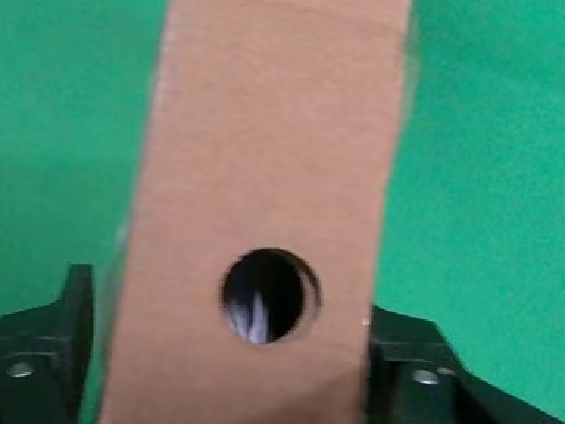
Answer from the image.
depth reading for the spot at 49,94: 36.7 centimetres
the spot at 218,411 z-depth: 11.9 centimetres
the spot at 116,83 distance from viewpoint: 37.7 centimetres
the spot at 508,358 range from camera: 41.0 centimetres
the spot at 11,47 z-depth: 36.8 centimetres
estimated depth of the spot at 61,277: 34.7 centimetres
